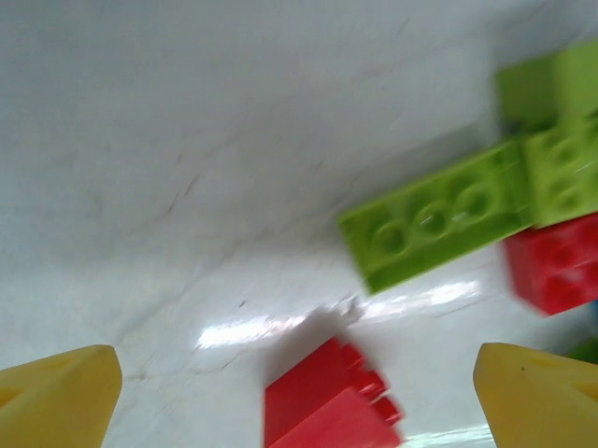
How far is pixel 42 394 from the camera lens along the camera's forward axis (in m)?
0.07

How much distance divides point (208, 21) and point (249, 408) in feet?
0.49

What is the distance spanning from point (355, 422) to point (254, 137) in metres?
0.10

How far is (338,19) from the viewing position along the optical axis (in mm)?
125

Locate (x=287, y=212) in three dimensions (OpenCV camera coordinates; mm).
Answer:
(-2, -5, 138)

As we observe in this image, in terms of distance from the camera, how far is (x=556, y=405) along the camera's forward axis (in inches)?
2.60

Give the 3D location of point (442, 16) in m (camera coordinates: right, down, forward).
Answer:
(0.052, -0.073, 0.126)

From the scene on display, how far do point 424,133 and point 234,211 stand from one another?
76mm

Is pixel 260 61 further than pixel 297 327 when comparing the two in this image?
No

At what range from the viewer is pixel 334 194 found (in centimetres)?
13.7

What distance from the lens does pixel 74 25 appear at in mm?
120

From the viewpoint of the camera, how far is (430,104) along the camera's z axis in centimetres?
13.2

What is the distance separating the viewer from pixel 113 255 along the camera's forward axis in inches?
5.38

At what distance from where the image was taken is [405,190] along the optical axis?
125 mm

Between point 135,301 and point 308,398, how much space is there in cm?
7.4

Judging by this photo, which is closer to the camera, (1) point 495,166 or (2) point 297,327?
(1) point 495,166

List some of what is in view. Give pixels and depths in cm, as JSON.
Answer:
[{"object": "long lime brick", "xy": [439, 219], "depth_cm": 13.1}, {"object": "red brick", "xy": [327, 402], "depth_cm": 12.2}]

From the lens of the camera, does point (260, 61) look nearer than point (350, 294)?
Yes
